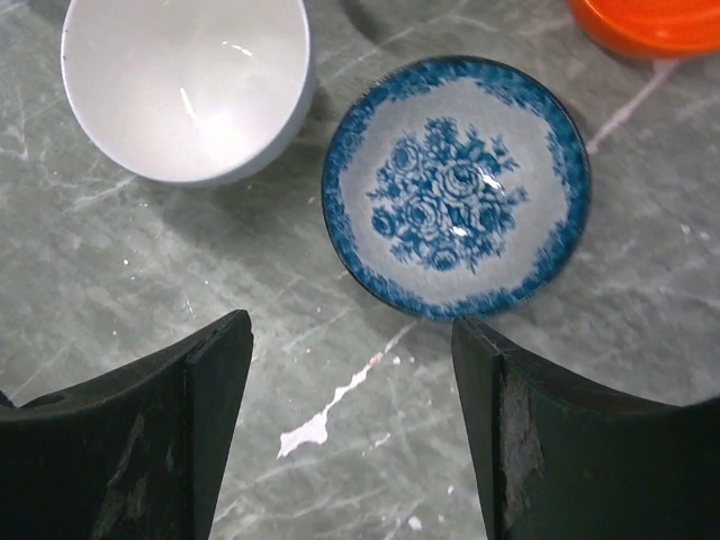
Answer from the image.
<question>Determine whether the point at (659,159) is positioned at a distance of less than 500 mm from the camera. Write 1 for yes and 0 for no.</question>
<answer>1</answer>
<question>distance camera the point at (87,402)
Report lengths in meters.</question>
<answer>The estimated depth of the point at (87,402) from the camera is 0.069 m.</answer>
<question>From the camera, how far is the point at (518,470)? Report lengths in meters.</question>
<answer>The camera is separated from the point at (518,470) by 0.091 m.</answer>
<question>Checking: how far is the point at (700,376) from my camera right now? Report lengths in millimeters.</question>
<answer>The range from the camera to the point at (700,376) is 243 mm.</answer>
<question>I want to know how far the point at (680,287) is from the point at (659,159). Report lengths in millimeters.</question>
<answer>A string stretched from the point at (680,287) to the point at (659,159) would measure 72 mm.</answer>
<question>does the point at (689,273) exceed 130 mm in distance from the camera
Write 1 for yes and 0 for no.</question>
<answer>1</answer>
